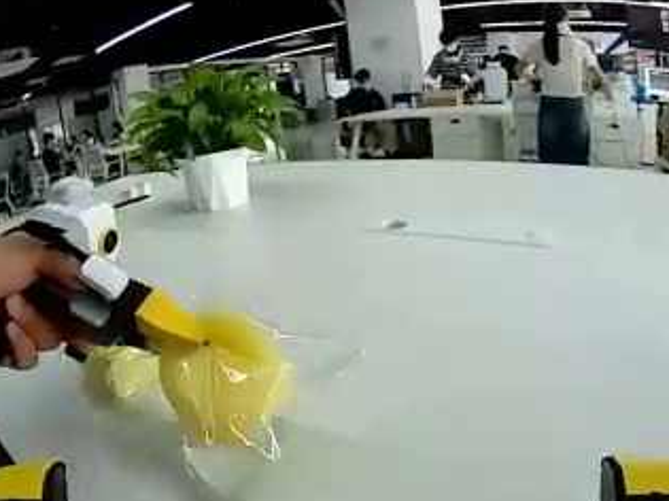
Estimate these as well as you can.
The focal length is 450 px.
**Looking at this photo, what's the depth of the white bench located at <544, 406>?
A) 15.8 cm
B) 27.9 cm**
B) 27.9 cm

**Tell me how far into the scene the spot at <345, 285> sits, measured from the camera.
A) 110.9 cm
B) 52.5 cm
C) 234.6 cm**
B) 52.5 cm

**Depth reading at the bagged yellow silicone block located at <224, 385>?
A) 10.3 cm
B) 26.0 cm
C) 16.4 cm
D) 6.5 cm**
B) 26.0 cm

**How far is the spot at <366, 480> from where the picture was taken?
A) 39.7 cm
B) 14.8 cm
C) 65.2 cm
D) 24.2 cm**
D) 24.2 cm

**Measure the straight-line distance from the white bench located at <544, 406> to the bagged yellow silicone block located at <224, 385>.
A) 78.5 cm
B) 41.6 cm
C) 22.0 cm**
C) 22.0 cm

